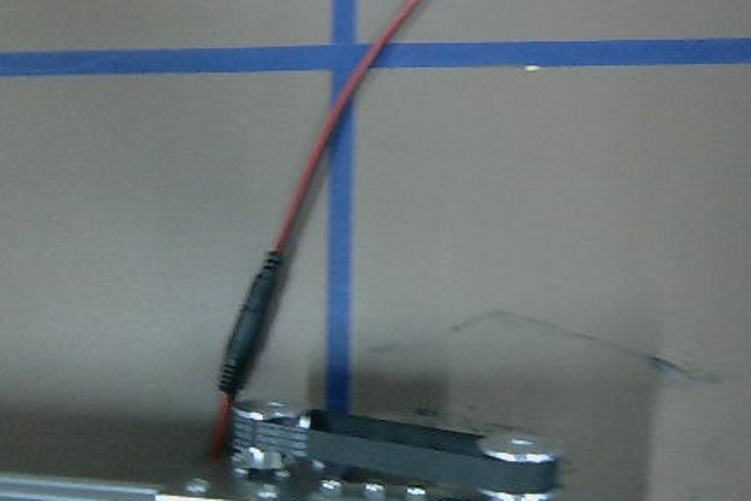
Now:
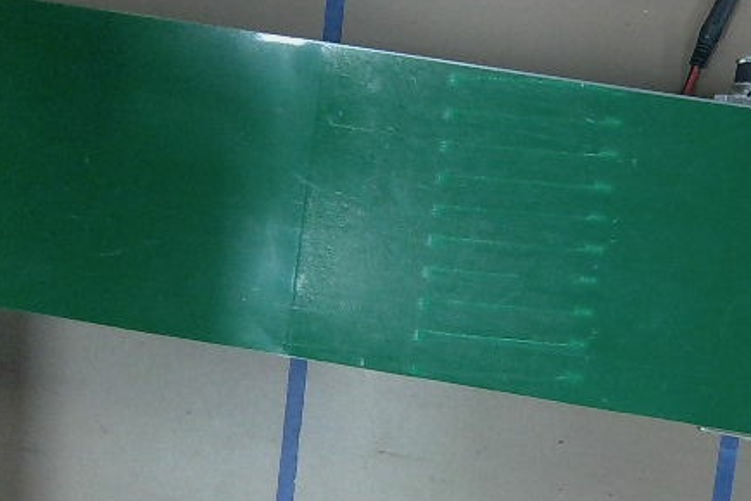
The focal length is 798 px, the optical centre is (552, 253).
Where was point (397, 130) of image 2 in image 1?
out of view
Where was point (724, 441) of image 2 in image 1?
out of view
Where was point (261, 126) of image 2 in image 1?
out of view
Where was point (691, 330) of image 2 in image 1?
out of view
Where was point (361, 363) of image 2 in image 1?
out of view
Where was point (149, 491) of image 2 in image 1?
out of view
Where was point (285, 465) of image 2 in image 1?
out of view
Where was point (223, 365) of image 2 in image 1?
out of view
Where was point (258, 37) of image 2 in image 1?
out of view
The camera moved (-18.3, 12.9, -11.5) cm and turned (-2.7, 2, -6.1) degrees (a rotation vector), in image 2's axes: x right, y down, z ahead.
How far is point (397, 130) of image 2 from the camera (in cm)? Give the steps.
Match in image 1: out of view, so can't triangulate
Estimated depth ~ 37.3 cm
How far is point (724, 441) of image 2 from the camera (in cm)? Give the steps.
Match in image 1: out of view, so can't triangulate
Estimated depth ~ 44.3 cm
